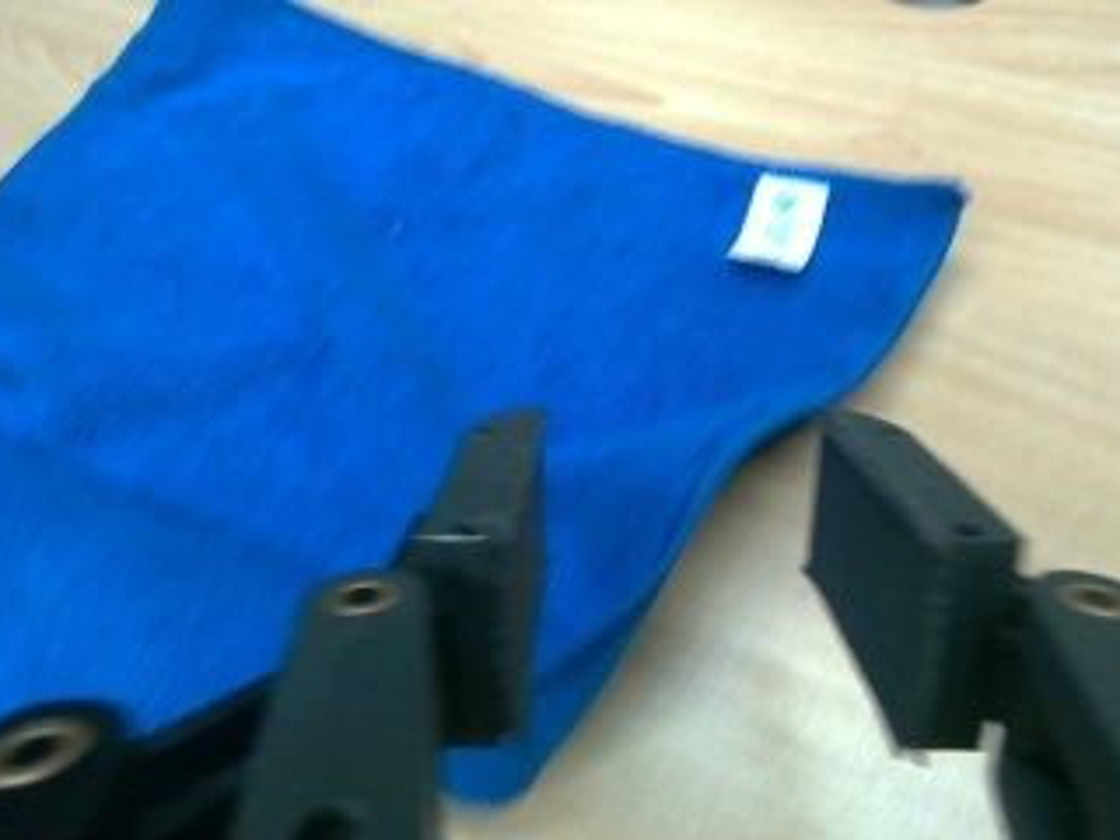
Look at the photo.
To set a sponge in the same half of the image as the part of the blue microfibre cloth @ column 320, row 253, should the robot put it in the left or right half?
Left
Would a person facing the camera need to reach to their right to get the blue microfibre cloth @ column 320, row 253?
Yes
